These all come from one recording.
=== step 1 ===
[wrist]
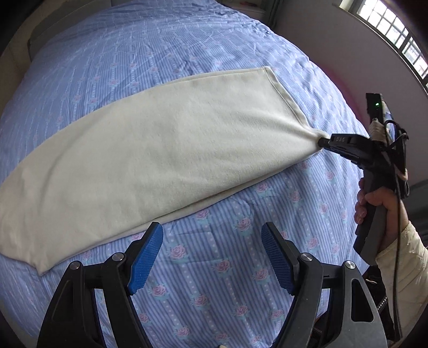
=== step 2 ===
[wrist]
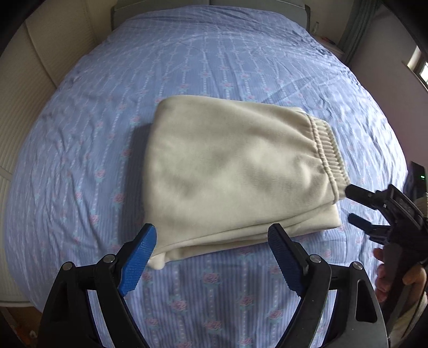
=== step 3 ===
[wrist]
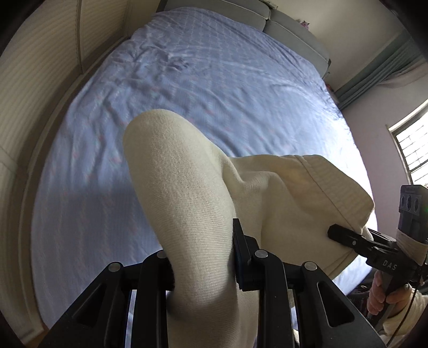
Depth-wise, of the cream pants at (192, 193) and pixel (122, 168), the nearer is the cream pants at (192, 193).
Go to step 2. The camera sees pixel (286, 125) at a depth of 23.6 cm.
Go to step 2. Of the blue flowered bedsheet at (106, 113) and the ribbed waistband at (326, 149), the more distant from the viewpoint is the blue flowered bedsheet.
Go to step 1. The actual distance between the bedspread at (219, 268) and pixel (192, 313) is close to 8.9 cm.
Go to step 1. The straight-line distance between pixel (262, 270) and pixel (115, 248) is 22.2 cm.
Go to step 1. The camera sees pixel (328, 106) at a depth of 32.9 cm.
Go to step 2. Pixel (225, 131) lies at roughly 23.0 cm from the camera.
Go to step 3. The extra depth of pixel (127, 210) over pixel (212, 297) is 20.3 cm.
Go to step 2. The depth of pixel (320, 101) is 34.8 cm.
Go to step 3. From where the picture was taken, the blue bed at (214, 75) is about 47.8 cm away.
